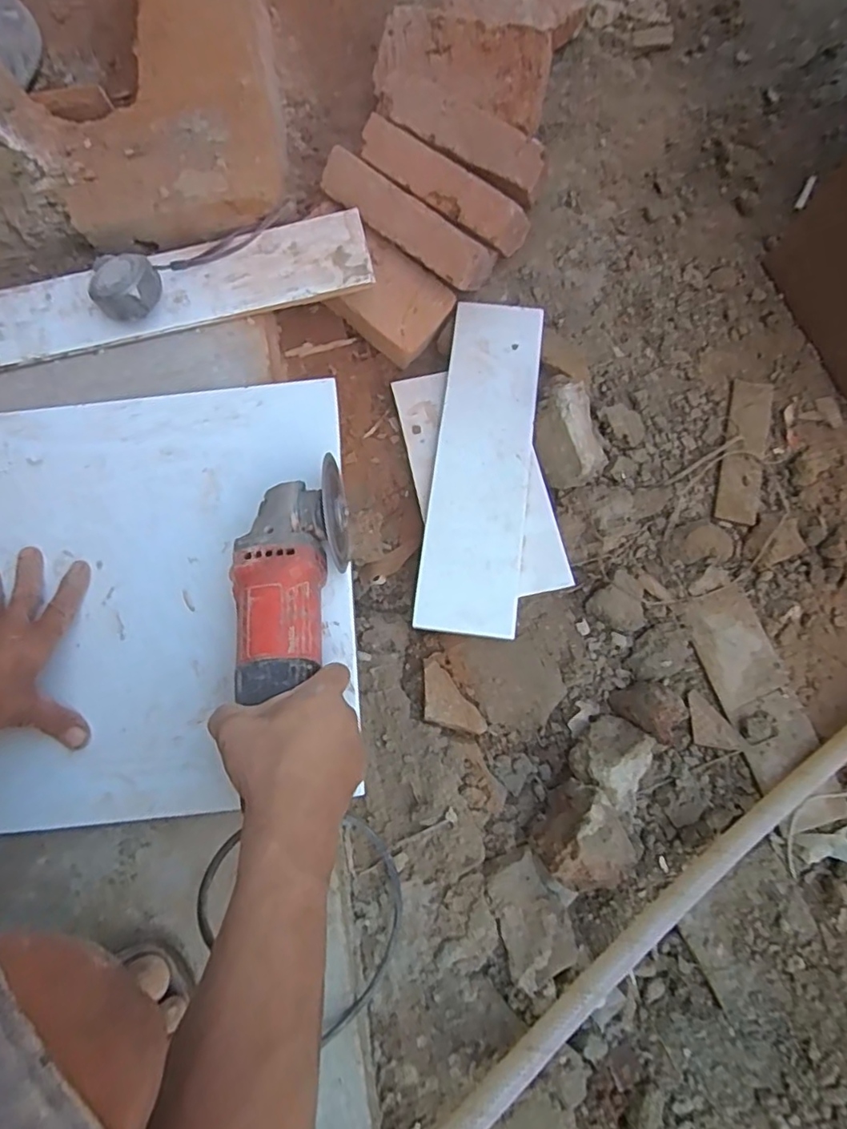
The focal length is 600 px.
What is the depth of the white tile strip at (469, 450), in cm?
60.1
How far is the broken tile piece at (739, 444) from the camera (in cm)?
63.4
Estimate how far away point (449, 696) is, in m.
0.543
